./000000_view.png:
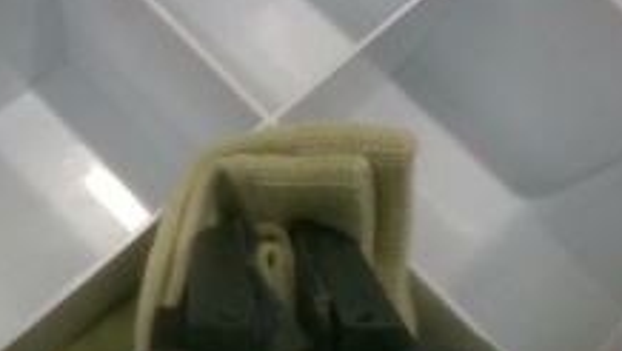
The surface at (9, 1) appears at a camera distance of 126 mm.
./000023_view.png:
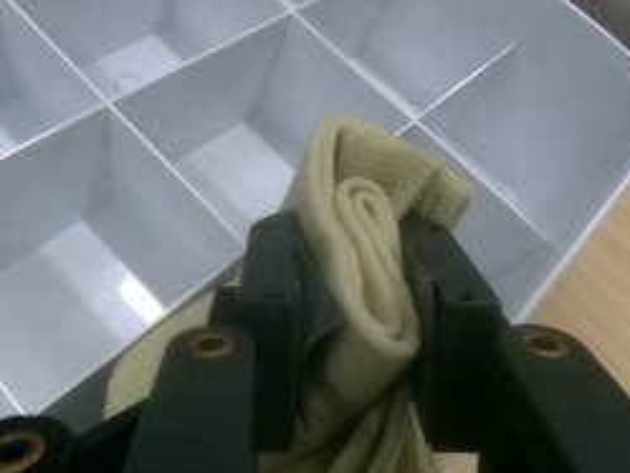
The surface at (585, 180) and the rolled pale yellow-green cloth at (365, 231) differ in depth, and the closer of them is the rolled pale yellow-green cloth at (365, 231).
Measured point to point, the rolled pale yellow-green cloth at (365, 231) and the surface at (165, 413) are 46 mm apart.
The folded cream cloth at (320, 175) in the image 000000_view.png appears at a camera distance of 80 mm.
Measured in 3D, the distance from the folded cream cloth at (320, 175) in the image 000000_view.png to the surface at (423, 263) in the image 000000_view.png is 99 mm.
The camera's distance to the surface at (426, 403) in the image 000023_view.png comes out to 79 mm.
